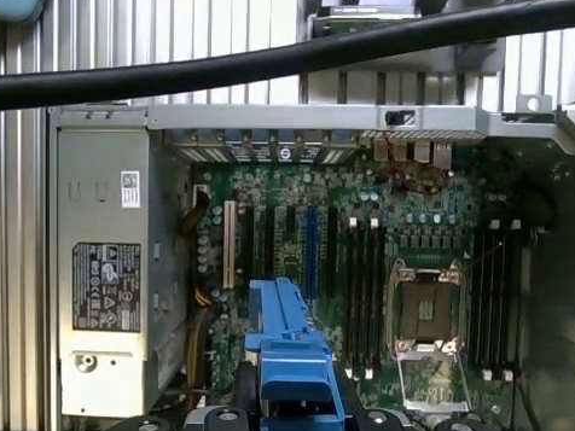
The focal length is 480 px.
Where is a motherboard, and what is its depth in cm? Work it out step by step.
Position in the image: (395, 238)
Edges: (193, 270), (508, 287)
Apparent size = √((508 - 193)² + (287 - 270)²) = 315 px
Physical size ≈ 31.5 cm
Depth = focal length × physical size / apparent size = 480 × 31.5 / 315 = 48.0 cm
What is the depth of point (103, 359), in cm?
34.6
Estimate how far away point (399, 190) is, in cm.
47.2
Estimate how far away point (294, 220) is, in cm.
47.5
